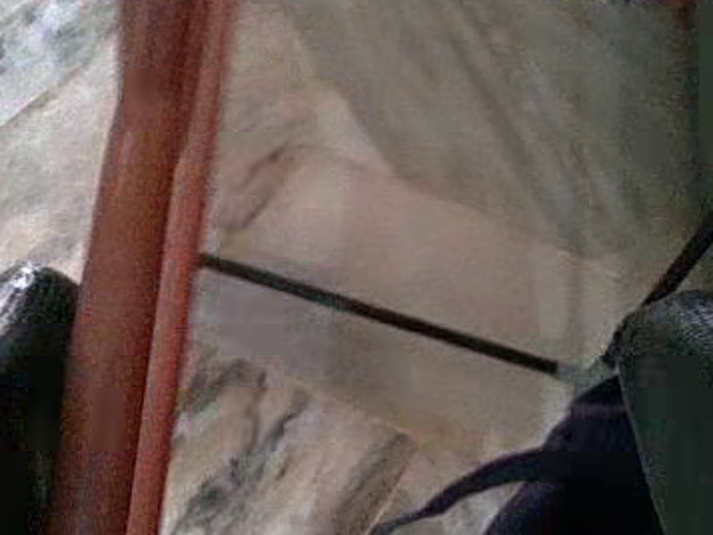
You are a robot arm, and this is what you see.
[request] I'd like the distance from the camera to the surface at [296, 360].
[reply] 87.9 centimetres from the camera.
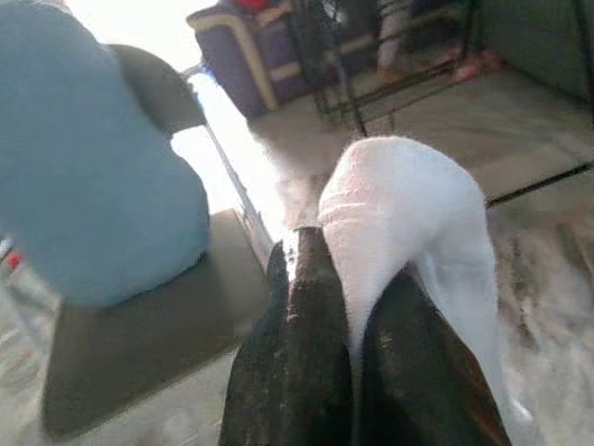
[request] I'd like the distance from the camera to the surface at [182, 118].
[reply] 72.1 centimetres from the camera.
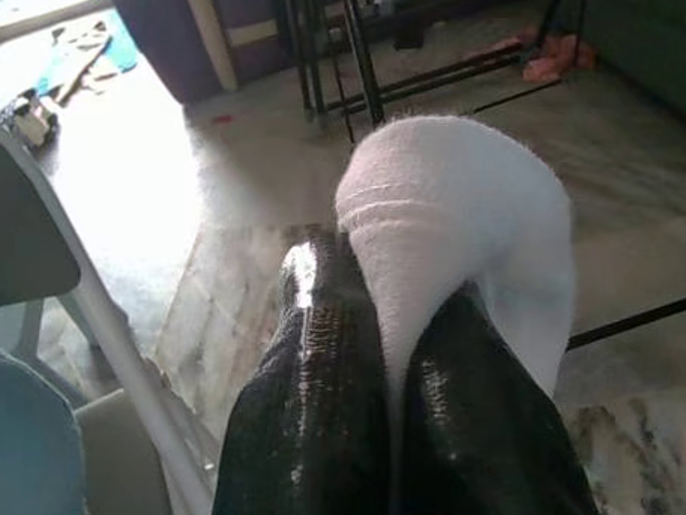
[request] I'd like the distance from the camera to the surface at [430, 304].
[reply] 6.8 centimetres from the camera.
